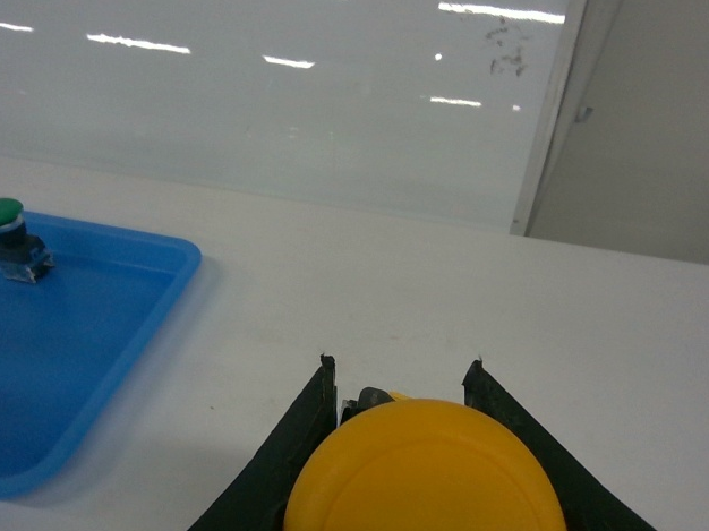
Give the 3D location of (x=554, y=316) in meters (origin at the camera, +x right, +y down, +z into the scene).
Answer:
(0.209, 0.054, 0.471)

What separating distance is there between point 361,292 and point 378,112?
0.236 m

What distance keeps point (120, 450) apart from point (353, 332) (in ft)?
0.691

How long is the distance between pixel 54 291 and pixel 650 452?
1.781 ft

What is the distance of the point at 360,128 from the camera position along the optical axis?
0.574m

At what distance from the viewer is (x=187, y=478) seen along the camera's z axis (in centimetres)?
31.1

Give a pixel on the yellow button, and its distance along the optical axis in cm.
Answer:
(425, 477), 6.1 cm

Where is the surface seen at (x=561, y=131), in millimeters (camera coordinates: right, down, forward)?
(248, -160, 546)

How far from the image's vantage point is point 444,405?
6.9 centimetres

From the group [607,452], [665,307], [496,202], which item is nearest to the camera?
[607,452]

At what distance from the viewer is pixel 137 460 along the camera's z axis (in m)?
0.317

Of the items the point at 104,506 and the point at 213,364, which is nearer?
the point at 104,506

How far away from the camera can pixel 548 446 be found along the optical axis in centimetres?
7.0

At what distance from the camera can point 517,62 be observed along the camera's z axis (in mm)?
528

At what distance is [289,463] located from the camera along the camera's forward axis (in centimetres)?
6.6

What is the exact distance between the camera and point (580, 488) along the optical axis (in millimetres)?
63

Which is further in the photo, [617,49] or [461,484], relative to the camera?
[617,49]

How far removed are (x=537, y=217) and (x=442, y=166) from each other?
0.149 metres
